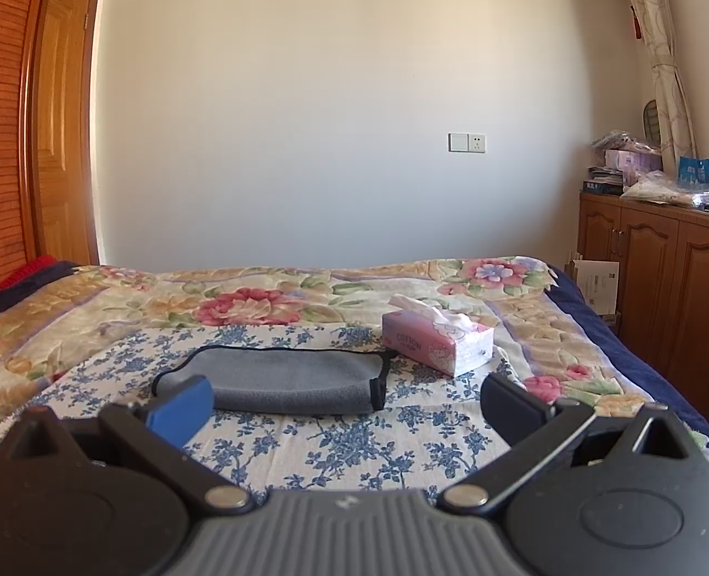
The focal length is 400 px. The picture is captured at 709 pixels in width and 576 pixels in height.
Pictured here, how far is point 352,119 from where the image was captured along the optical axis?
1713 mm

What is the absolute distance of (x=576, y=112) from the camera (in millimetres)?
1614

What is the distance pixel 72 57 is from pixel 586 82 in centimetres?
260.2

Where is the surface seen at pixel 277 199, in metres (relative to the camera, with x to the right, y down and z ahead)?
(-0.356, -0.409, 1.834)

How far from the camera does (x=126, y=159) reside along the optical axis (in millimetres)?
1807

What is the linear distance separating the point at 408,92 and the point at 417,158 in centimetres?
30.9

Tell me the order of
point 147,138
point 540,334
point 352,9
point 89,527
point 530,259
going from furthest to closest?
point 147,138 > point 352,9 > point 530,259 > point 540,334 > point 89,527

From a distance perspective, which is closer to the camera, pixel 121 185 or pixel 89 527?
pixel 89 527

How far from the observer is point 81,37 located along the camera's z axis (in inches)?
58.58

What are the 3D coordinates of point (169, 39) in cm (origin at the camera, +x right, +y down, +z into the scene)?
(-92.9, -125.0, 161.4)

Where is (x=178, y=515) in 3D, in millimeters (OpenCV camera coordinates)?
(-26, 34, 49)

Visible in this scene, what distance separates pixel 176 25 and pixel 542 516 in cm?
224.7

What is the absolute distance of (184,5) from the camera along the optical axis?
1.555 metres

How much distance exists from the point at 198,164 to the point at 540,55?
5.679ft

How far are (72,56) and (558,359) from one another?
2.387m

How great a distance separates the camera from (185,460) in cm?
6.5

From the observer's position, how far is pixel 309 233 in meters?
1.869

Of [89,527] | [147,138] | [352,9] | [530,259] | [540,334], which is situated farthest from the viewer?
[147,138]

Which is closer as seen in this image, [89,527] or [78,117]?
[89,527]

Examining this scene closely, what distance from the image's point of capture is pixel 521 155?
5.588 ft

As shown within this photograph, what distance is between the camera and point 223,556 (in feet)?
0.141

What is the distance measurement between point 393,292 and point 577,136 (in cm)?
139.3

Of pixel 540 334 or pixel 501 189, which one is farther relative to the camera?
pixel 501 189
